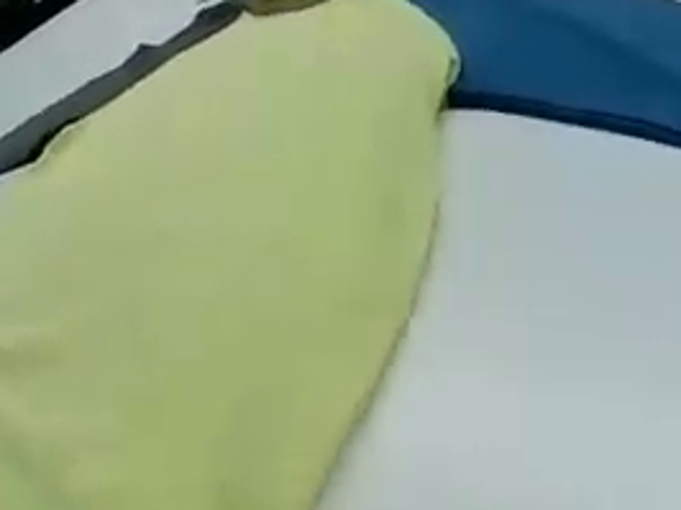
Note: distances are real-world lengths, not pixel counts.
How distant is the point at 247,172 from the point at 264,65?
0.11 meters

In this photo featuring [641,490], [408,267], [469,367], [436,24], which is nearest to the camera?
[641,490]

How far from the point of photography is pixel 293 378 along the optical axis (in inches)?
6.12

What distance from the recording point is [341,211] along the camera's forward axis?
0.649 ft

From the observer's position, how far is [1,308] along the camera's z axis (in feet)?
0.86

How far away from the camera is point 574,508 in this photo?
0.343 ft

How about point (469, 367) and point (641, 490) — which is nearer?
point (641, 490)

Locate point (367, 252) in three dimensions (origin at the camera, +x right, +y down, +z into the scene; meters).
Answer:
(0.009, -0.001, 0.179)

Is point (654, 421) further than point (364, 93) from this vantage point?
No

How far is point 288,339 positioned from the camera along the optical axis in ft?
0.55

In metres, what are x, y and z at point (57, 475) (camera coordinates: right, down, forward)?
(-0.100, 0.078, 0.162)

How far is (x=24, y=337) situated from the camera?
0.23 meters

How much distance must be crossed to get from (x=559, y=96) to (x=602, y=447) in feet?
0.47

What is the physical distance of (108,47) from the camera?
0.60 m

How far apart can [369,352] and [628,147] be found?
0.12m

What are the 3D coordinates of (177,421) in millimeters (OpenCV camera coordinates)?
(-51, 53, 160)

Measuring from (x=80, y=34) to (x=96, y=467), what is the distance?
892mm

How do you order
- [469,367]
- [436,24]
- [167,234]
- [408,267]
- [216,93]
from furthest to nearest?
1. [216,93]
2. [436,24]
3. [167,234]
4. [408,267]
5. [469,367]

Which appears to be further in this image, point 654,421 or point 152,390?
point 152,390

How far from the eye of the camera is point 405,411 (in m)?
0.14

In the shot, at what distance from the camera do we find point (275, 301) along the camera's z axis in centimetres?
18.0

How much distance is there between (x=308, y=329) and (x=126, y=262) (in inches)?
4.44

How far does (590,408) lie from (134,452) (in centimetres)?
13.8
